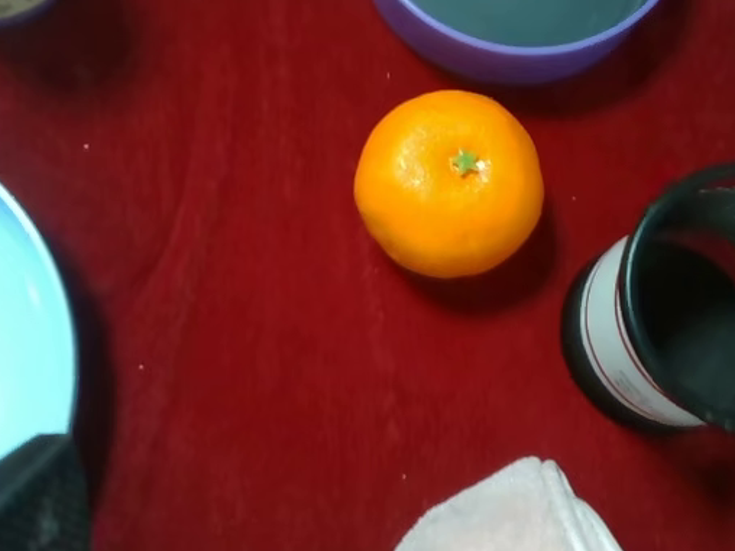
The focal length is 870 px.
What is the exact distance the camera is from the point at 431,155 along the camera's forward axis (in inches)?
12.89

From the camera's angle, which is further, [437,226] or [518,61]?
[518,61]

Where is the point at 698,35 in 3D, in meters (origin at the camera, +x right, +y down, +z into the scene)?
(0.155, -0.113, 0.407)

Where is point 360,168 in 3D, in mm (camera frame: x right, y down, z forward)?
(-3, -42, 344)

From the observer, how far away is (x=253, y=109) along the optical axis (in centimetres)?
38.6

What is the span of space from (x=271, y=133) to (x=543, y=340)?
0.149 metres

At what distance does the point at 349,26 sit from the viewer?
39.7cm

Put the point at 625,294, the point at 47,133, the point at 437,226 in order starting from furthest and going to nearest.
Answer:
the point at 47,133 → the point at 437,226 → the point at 625,294

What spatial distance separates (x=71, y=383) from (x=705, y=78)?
305 mm

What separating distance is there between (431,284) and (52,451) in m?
0.272

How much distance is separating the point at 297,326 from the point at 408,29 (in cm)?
13.6

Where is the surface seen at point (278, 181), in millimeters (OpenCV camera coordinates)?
(-39, -41, 379)

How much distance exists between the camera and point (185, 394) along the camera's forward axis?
0.358 meters

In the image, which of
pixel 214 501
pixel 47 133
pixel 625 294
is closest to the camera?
pixel 625 294

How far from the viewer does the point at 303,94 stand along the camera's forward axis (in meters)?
0.389

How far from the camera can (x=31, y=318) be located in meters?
0.345

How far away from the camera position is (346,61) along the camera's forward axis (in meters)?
0.394

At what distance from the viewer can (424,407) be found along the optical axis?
36.2 cm

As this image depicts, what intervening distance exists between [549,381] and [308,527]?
0.116 metres

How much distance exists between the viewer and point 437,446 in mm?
359

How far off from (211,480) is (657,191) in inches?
9.01

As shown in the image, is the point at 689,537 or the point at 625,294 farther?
the point at 689,537

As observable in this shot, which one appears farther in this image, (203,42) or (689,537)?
(203,42)
